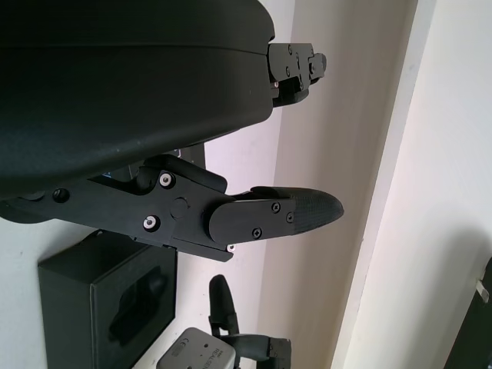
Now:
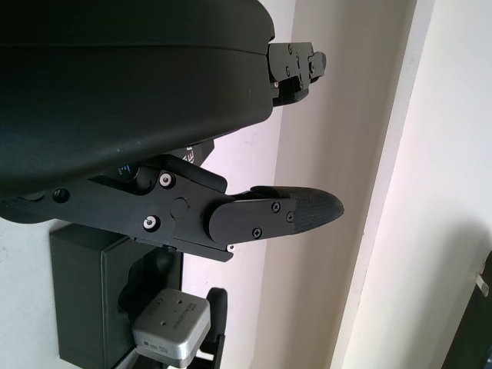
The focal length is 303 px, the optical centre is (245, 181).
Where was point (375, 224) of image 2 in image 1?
[375, 229]
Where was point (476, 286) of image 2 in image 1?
[476, 292]
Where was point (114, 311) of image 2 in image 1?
[104, 342]
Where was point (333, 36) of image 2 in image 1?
[332, 40]
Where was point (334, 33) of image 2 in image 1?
[334, 37]
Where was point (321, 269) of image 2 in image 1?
[320, 274]
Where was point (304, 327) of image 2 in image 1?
[303, 332]
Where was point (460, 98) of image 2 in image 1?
[461, 102]
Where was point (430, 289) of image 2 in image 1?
[429, 294]
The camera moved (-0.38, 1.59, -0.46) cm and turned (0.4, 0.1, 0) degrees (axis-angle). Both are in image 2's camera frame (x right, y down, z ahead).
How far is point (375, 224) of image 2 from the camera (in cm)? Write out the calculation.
In image 1: (375, 229)
Lens distortion: small
Corrected for the turn = (375, 229) rotated by (-0.4, -0.1, 0) degrees = (375, 231)
Shift in y = 231 - 224 = 7 px, too small to triangulate
Estimated depth ≈ 61.7 cm
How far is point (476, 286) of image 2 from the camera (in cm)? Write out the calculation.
In image 1: (476, 292)
Lens distortion: small
Corrected for the turn = (476, 292) rotated by (-0.4, -0.1, 0) degrees = (476, 294)
Shift in y = 294 - 286 = 8 px, too small to triangulate
Estimated depth ≈ 70.1 cm
